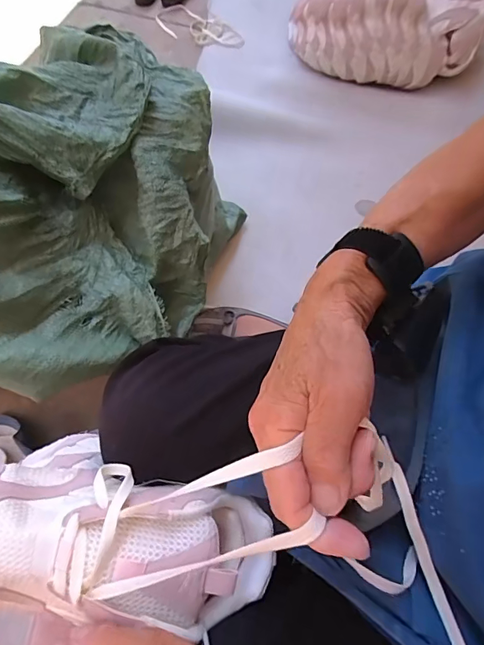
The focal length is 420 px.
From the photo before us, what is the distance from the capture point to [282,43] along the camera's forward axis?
128.1cm

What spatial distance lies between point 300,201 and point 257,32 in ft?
2.37

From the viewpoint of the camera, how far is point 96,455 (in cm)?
38.7

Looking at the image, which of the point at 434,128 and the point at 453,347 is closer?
the point at 453,347

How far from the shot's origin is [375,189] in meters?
0.92

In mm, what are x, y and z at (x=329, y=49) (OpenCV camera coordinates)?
(212, -667, 1008)

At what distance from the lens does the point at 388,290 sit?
25.9 cm

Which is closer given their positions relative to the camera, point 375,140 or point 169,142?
point 169,142

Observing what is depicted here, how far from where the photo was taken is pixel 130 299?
522 millimetres

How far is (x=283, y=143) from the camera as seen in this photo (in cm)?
94.6

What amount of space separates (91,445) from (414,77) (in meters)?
1.11

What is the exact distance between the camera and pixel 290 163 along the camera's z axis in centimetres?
93.0

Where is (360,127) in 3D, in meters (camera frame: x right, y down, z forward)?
(0.271, -0.455, 0.974)

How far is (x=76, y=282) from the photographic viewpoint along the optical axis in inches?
20.45

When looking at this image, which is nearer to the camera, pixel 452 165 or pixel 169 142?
pixel 452 165

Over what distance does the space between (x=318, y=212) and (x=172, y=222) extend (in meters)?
0.46

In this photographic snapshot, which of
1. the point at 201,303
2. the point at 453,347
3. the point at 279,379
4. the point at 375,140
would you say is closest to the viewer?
the point at 279,379

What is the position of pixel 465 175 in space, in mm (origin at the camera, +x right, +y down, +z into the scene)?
(140, -93, 273)

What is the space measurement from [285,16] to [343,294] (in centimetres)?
145.5

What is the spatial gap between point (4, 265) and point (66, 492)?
0.25 metres

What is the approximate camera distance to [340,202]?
0.92 m

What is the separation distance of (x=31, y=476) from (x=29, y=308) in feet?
0.67

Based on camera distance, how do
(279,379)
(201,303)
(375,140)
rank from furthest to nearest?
1. (375,140)
2. (201,303)
3. (279,379)
